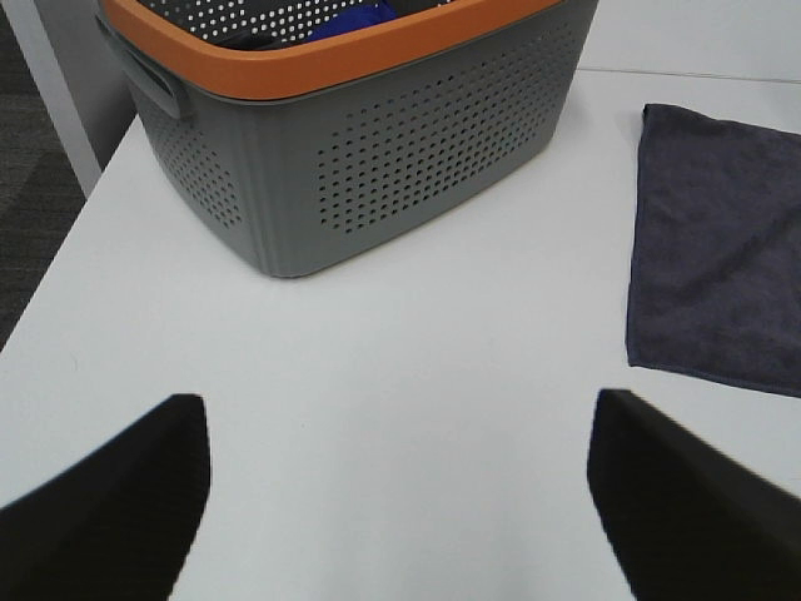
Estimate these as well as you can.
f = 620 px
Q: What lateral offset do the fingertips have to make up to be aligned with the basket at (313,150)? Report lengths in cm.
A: 4.8 centimeters left.
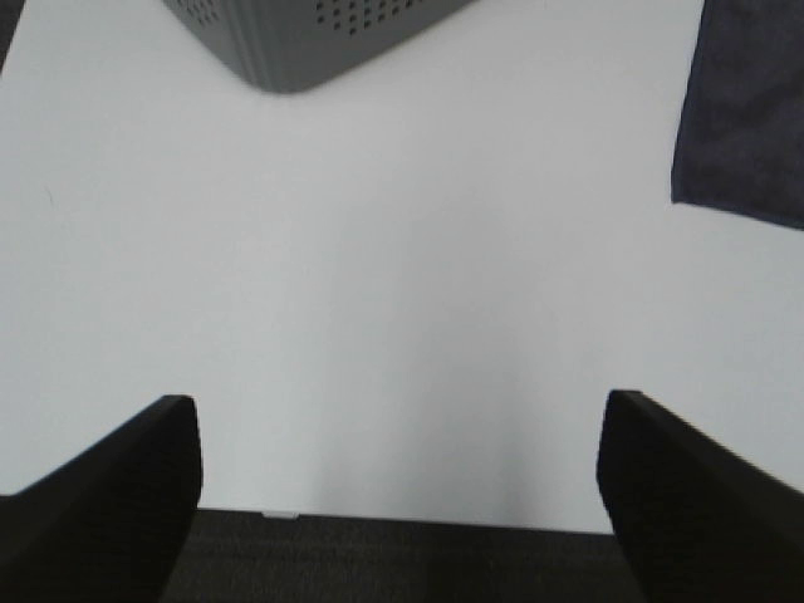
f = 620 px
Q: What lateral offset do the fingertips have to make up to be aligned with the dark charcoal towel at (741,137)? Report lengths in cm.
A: 22.6 centimeters right.
